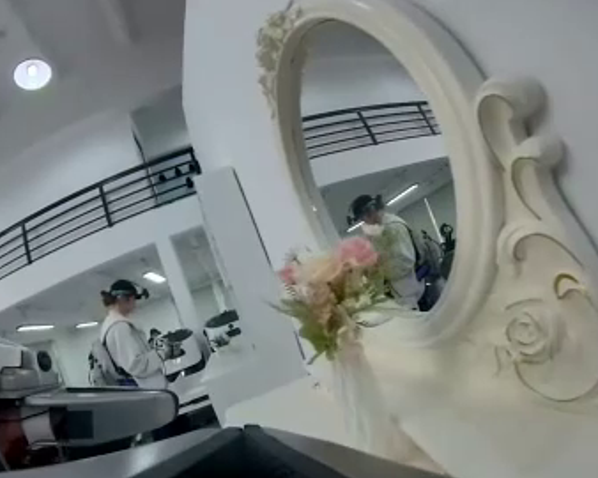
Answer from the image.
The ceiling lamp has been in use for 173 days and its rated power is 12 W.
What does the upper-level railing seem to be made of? It seems to be made of dark-painted metal.
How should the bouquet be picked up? Gently, by the stems.
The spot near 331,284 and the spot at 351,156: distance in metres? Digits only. 3.95
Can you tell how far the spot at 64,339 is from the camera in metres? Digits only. 3.56
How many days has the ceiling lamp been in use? 173 days
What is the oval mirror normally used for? It is normally used for looking at your own reflection.
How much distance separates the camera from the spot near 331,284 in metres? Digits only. 0.29
